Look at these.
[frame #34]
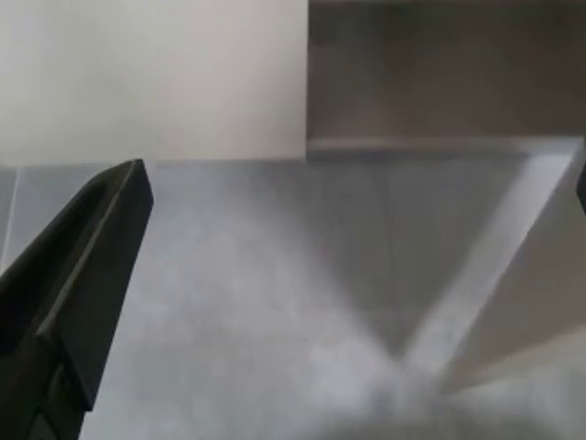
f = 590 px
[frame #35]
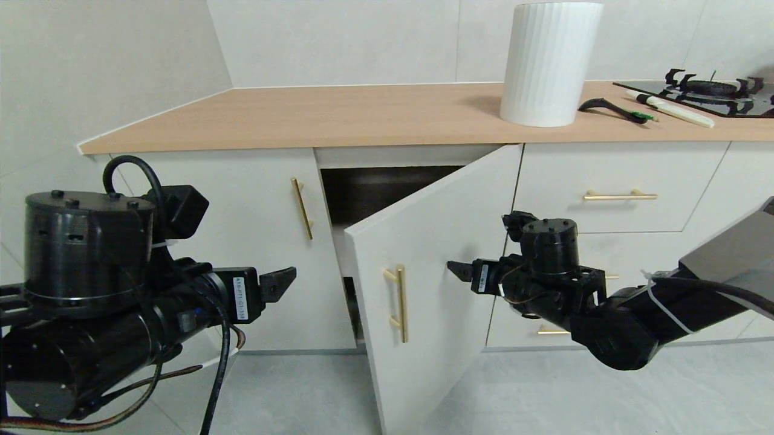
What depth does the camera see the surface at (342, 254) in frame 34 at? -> Depth: 83.9 cm.
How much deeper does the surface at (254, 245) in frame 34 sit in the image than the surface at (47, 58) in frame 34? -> Depth difference is 30.2 cm.
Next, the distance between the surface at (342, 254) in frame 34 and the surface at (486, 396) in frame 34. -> The distance is about 27.1 cm.
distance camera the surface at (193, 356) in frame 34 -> I'd say 78.6 cm.
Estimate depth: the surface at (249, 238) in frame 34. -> Around 84.8 cm.
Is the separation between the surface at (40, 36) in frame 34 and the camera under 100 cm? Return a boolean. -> true
